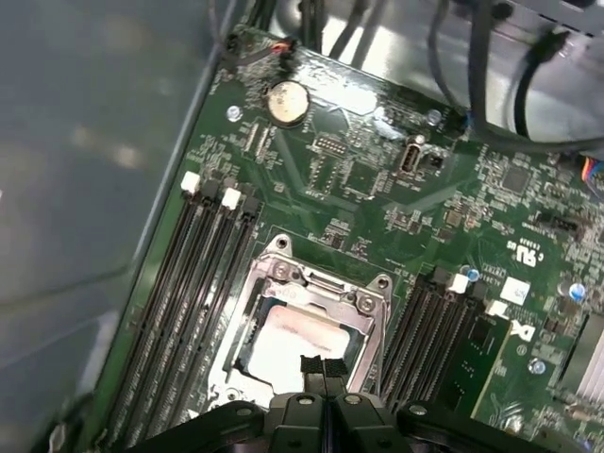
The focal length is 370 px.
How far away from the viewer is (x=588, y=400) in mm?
191

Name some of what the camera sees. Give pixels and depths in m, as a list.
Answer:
- cpu [283, 341]: 0.187 m
- motherboard socket [283, 274]: 0.187 m

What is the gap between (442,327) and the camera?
192 mm

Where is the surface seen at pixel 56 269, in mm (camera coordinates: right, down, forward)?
(-83, 13, 125)

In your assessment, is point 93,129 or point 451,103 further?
point 451,103

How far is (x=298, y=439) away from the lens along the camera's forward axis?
87 millimetres

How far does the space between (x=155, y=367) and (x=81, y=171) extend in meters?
0.12

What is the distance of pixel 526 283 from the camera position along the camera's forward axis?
19.4 centimetres

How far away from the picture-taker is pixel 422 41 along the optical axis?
201 millimetres

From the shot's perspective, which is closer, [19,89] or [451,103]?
[19,89]

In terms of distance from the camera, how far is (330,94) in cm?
18.9

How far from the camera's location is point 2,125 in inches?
3.25

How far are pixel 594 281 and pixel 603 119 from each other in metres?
0.09

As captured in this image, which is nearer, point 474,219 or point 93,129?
point 93,129

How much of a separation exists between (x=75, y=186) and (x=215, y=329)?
0.10 m

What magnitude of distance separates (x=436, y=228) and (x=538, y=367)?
0.09 metres

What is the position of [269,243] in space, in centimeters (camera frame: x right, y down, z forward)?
(-1.7, 0.7, 19.2)

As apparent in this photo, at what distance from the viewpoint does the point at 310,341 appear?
0.614ft
